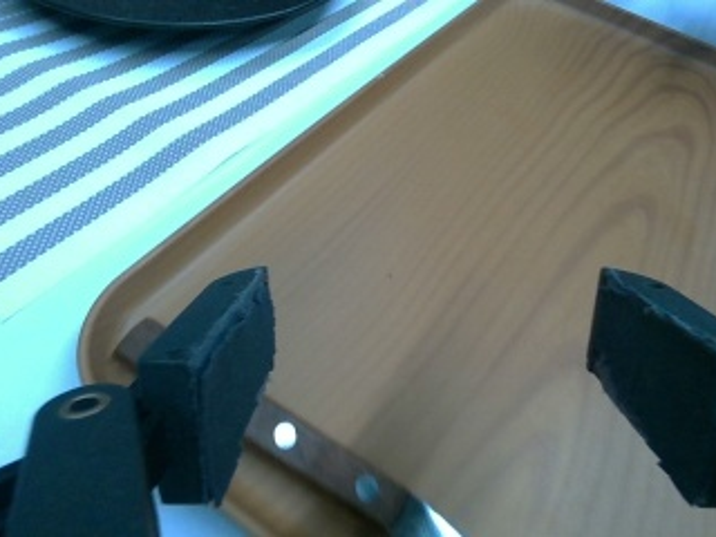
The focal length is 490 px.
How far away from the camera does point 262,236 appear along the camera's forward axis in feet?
0.636

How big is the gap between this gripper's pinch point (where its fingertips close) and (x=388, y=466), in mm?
63

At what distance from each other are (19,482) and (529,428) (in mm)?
142

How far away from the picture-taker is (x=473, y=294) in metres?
0.186

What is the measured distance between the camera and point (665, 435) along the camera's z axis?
0.246ft

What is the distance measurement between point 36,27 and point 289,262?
203mm

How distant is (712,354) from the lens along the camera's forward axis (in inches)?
2.55

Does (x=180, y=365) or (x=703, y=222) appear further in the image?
(x=703, y=222)

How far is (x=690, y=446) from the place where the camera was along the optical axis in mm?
69

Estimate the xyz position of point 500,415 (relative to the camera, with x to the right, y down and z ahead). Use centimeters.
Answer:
(4.7, 4.9, 15.9)

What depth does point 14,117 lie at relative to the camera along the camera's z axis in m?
0.225

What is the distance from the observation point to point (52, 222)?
0.194 m

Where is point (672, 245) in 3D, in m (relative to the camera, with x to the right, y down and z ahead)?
(0.143, -0.011, 0.211)

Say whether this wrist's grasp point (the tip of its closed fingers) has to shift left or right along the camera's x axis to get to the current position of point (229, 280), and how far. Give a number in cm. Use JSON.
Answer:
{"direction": "left", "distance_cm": 4.1}

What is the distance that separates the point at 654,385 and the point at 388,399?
94 mm

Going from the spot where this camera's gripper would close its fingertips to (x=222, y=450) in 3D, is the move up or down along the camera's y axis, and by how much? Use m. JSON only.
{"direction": "down", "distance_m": 0.020}

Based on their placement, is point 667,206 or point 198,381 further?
point 667,206

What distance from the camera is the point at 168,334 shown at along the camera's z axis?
0.247ft

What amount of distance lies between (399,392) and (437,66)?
197 mm

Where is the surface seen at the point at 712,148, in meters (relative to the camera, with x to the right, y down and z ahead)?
(0.197, -0.067, 0.256)

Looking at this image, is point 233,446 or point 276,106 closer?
point 233,446

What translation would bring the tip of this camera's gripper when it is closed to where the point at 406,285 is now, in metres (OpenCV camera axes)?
(0.002, -0.001, 0.073)

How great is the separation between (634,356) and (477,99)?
0.208m

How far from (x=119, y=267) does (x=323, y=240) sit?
0.076 meters

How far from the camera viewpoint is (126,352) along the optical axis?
0.155 metres

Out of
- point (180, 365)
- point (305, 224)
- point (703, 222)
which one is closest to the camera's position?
point (180, 365)

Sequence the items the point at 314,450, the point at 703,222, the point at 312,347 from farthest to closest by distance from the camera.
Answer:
the point at 703,222 → the point at 312,347 → the point at 314,450
